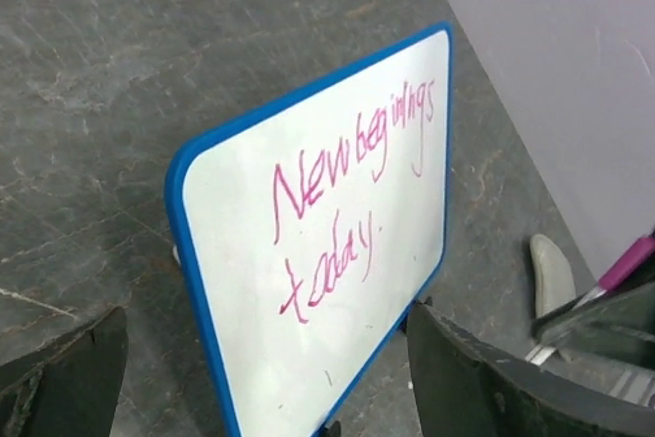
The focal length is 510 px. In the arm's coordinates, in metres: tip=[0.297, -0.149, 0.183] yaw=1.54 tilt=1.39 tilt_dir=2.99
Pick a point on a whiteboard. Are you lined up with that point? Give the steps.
Whiteboard: pixel (307, 207)
Where the gripper would land if it went straight down: (100, 416)
Gap right in the image ≈ 0.061 m
Gap up in the image ≈ 0.093 m
Image right, in the arm's axes = (cos(yaw), sin(yaw)) = (cos(1.54), sin(1.54)) = (0.031, 1.000)
Image up, in the arm's axes = (-sin(yaw), cos(yaw)) = (-1.000, 0.031)
Move = gap right * image right + gap up * image up = 0.061 * (0.031, 1.000) + 0.093 * (-1.000, 0.031) = (-0.091, 0.064) m
Goal = tip + move = (0.297, -0.149) + (-0.091, 0.064) = (0.206, -0.085) m
Length of the move = sqrt((-0.091)^2 + 0.064^2) = 0.111 m
Lined up (within 0.02 m)? 0.111 >= 0.02, so no
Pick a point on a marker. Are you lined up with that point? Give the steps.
Marker: pixel (645, 246)
Where the gripper would land if it went straight down: (100, 416)
Gap right in the image ≈ 0.308 m
Gap up in the image ≈ 0.115 m
Image right, in the arm's axes = (cos(yaw), sin(yaw)) = (cos(1.54), sin(1.54)) = (0.031, 1.000)
Image up, in the arm's axes = (-sin(yaw), cos(yaw)) = (-1.000, 0.031)
Move = gap right * image right + gap up * image up = 0.308 * (0.031, 1.000) + 0.115 * (-1.000, 0.031) = (-0.105, 0.312) m
Goal = tip + move = (0.297, -0.149) + (-0.105, 0.312) = (0.192, 0.163) m
Length of the move = sqrt((-0.105)^2 + 0.312^2) = 0.329 m
Lined up (within 0.02 m)? 0.329 >= 0.02, so no
